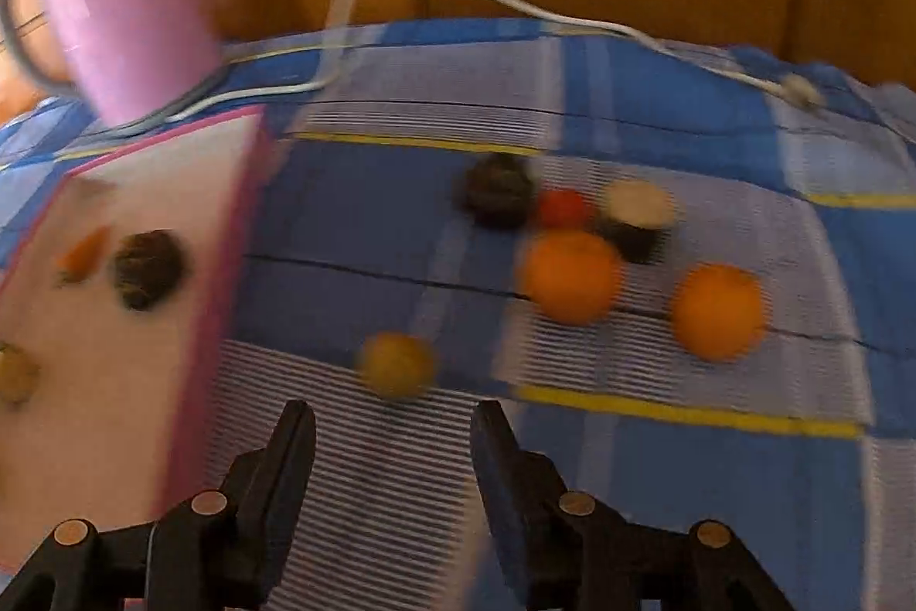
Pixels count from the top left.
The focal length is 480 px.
* **the small round yellow fruit located at column 395, row 361 width, estimated:** 2.8 cm
* **camera depth of the small round yellow fruit located at column 395, row 361:** 16.5 cm
